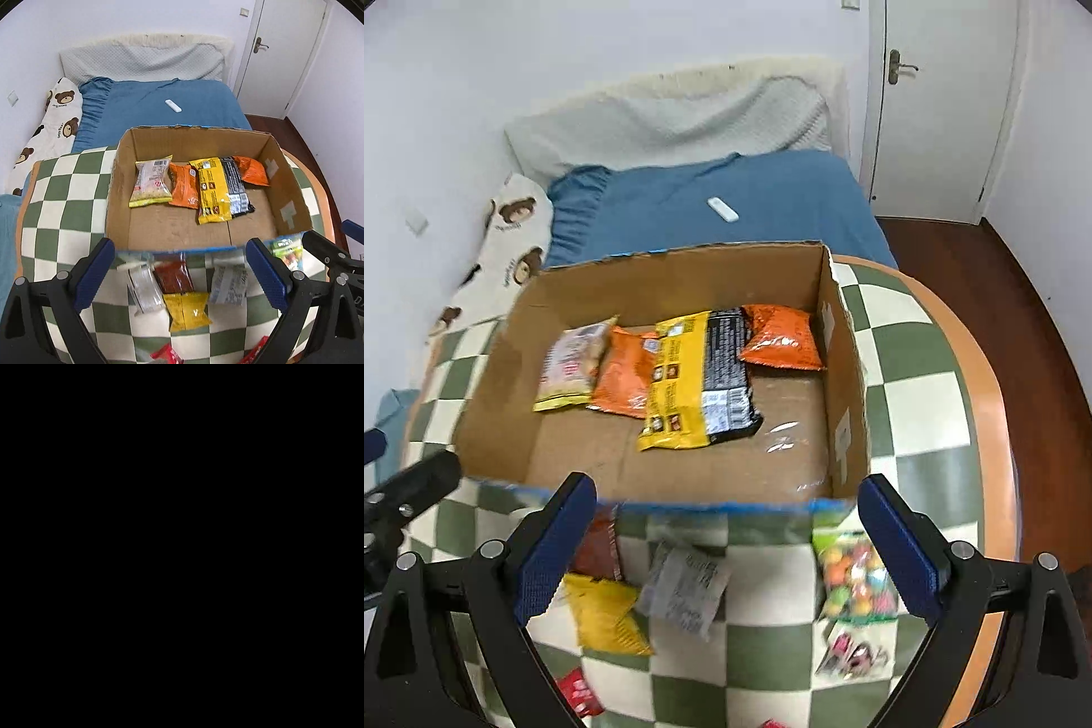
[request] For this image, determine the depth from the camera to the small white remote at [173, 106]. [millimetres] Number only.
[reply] 1156
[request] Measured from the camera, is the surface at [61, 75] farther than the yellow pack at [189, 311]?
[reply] yes
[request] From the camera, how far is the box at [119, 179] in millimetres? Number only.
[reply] 299
